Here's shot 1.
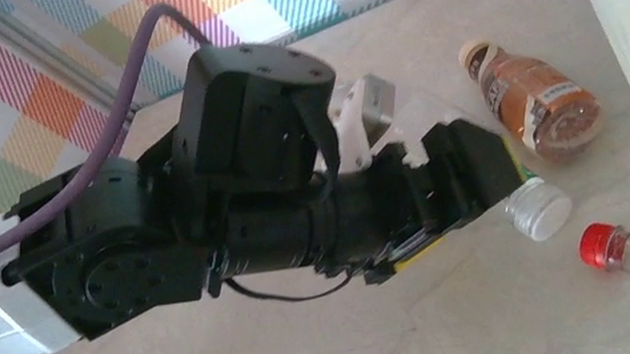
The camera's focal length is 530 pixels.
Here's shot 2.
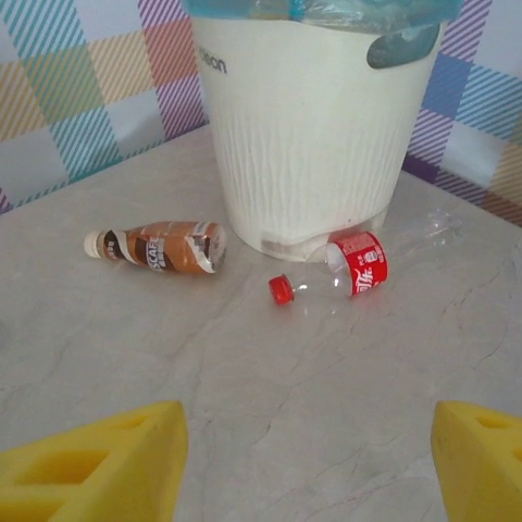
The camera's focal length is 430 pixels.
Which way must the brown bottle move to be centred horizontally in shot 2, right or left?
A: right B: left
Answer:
A
